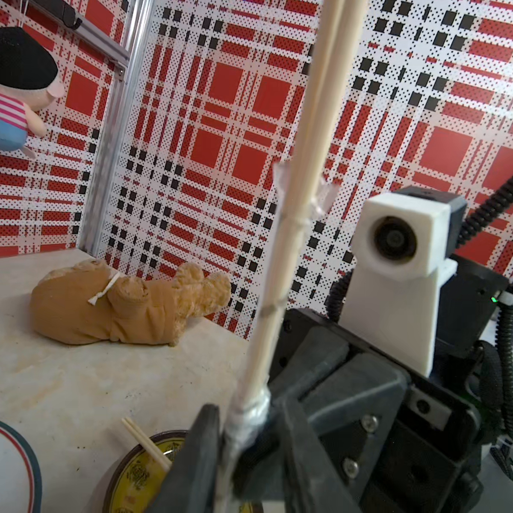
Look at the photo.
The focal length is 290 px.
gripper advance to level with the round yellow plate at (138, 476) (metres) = 0.100
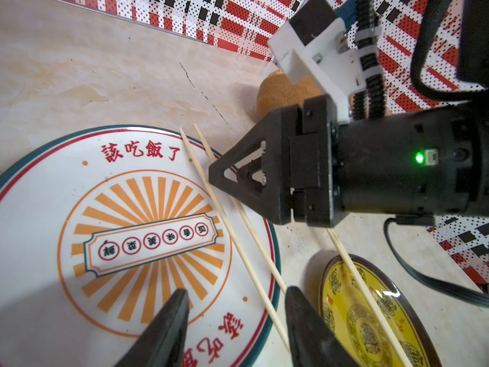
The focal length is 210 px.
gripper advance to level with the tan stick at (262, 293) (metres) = 0.042
